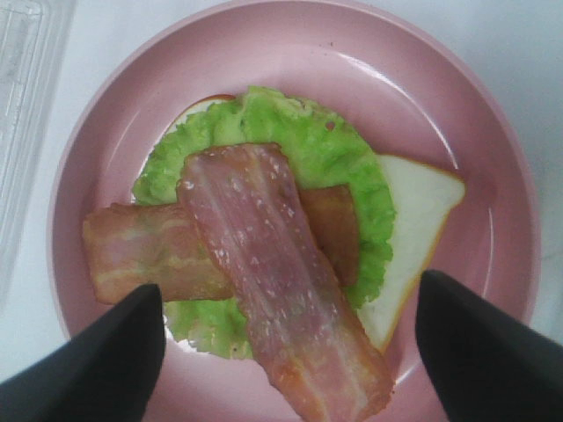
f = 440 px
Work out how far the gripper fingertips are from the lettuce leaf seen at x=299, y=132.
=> 0.084 m.
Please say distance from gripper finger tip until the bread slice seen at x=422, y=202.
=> 0.088 m.
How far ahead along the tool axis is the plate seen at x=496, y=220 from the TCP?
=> 0.062 m.
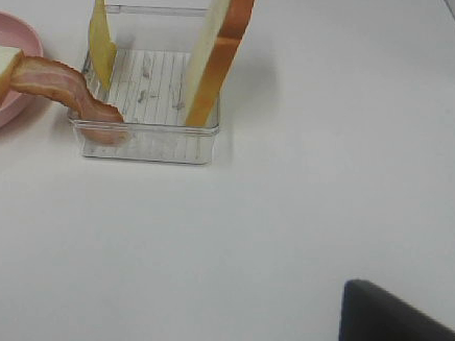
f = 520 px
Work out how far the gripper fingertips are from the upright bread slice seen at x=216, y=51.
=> 0.334 m.
